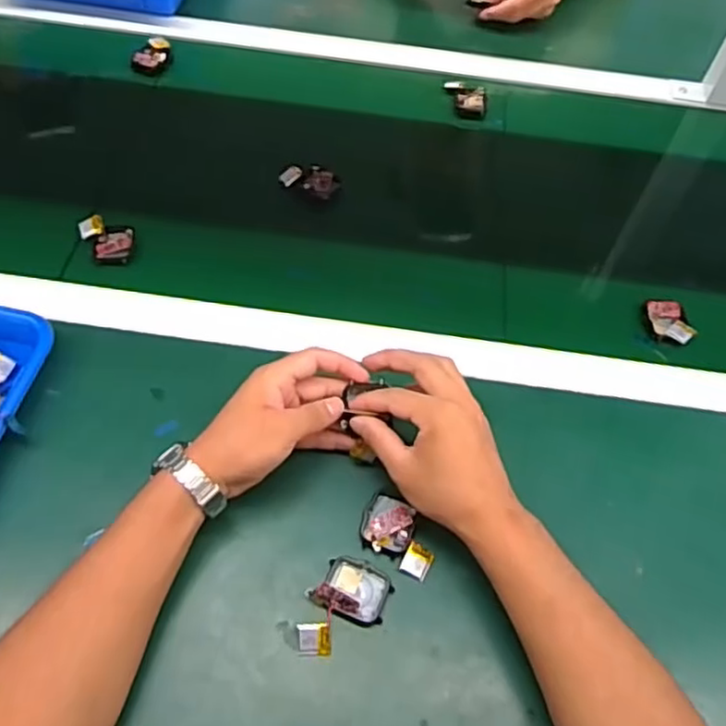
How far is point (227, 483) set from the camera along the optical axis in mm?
457

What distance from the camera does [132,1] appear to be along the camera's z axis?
803 mm

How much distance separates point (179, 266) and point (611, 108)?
618 millimetres

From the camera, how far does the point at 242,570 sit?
468 millimetres

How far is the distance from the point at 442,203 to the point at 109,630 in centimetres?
105.3

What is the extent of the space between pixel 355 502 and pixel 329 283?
0.231 m

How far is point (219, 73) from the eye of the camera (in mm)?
785

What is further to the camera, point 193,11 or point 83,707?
point 193,11

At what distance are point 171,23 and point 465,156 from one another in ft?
1.943

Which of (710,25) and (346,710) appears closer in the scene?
(346,710)

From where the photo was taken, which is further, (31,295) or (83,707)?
(31,295)

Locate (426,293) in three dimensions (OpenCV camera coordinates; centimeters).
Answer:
(6.0, -6.7, 63.5)

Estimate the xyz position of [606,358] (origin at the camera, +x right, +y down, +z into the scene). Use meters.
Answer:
(0.229, -0.004, 0.624)

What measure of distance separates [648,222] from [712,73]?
0.221 m

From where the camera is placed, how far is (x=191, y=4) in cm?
85.6

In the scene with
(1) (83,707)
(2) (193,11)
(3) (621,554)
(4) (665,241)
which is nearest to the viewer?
(1) (83,707)

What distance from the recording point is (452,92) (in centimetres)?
77.6

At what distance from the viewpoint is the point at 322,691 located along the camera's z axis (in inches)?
17.02

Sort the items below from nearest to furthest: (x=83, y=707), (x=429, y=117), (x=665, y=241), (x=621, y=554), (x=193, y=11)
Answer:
(x=83, y=707) < (x=621, y=554) < (x=429, y=117) < (x=193, y=11) < (x=665, y=241)

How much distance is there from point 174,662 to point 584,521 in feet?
1.021

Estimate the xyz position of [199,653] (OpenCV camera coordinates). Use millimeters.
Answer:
(-107, 190, 434)

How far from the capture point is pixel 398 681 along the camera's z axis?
437mm

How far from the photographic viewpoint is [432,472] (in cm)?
43.5
